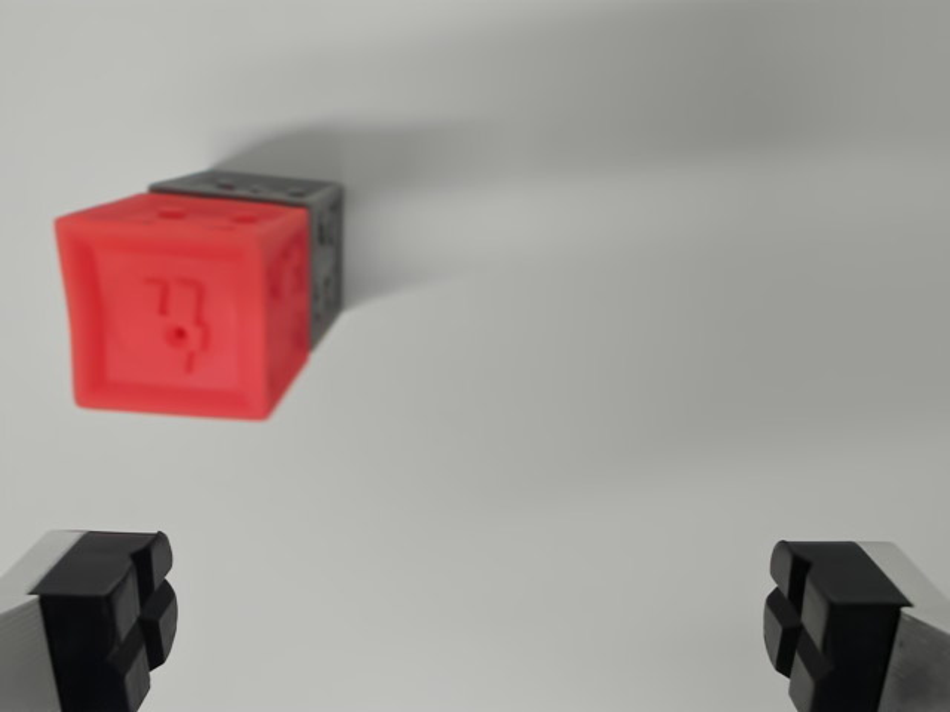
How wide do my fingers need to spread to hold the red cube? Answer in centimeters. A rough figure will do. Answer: 7
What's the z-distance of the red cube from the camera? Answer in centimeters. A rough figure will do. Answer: 20
